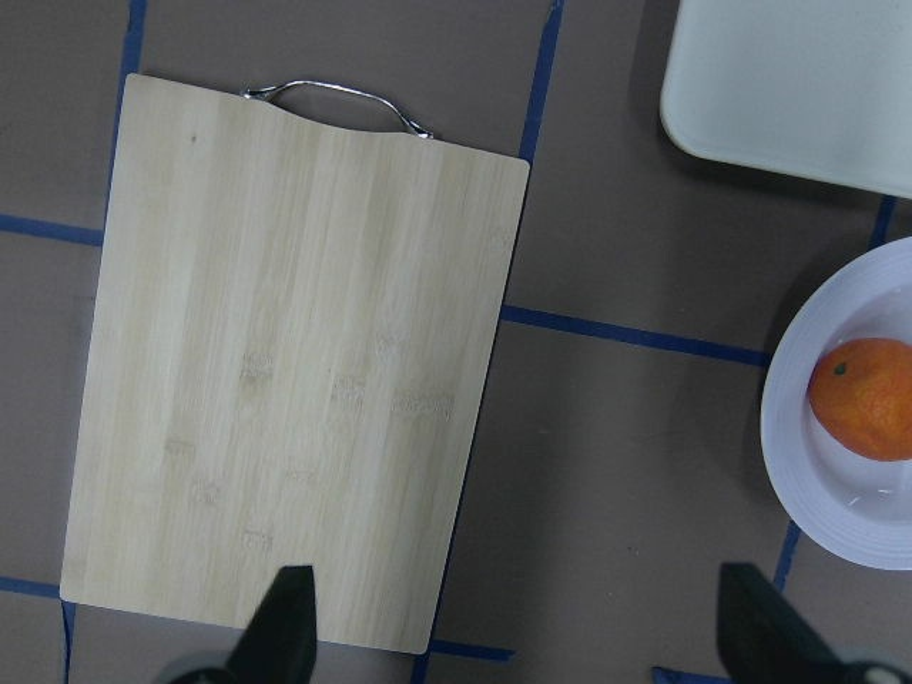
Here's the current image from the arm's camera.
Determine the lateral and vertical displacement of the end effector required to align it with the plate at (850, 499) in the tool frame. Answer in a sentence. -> The gripper should go 24.8 centimetres to the right and 7.5 centimetres down.
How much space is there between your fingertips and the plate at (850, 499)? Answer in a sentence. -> Distance is 37.5 centimetres.
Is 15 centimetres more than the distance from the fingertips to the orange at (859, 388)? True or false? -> False.
